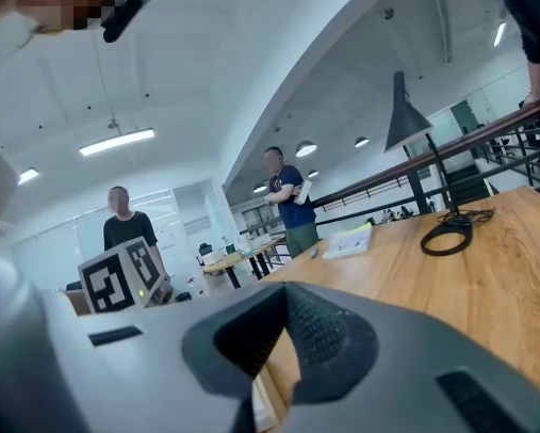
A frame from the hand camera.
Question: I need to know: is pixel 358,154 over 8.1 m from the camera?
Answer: No

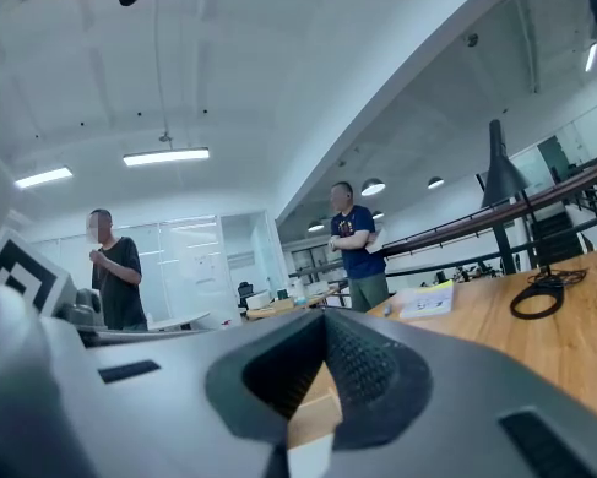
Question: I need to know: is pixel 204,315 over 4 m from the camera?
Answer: No

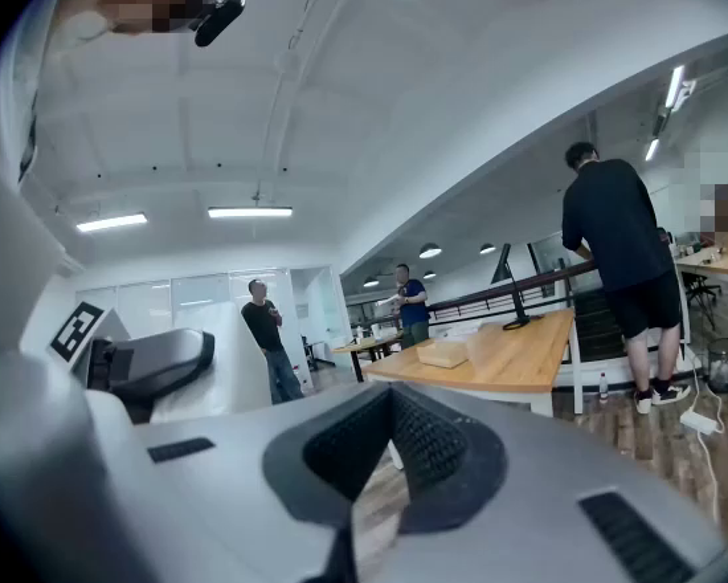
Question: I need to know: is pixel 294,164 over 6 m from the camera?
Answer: No

